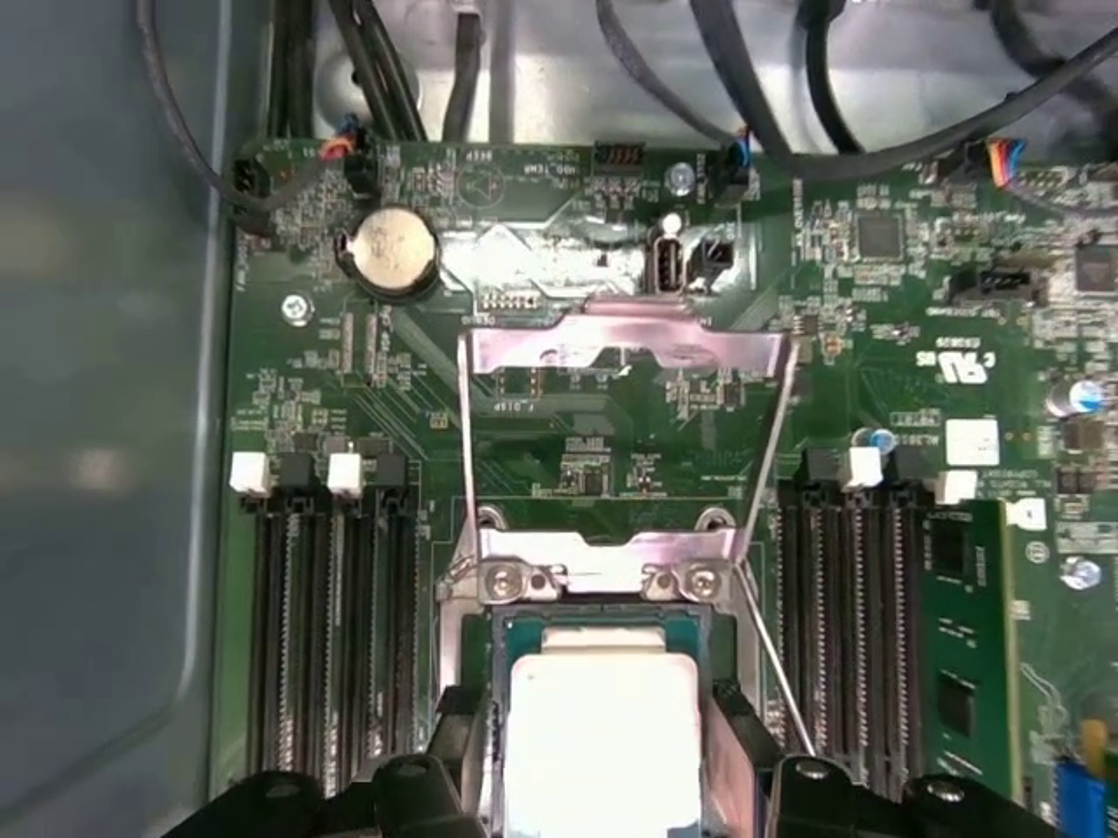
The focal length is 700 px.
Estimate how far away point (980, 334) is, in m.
0.177
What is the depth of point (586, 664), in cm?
15.2
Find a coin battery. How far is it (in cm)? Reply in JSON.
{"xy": [393, 250], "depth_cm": 16.6}
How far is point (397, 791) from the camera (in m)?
0.097
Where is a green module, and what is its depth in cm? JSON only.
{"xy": [970, 648], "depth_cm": 14.7}
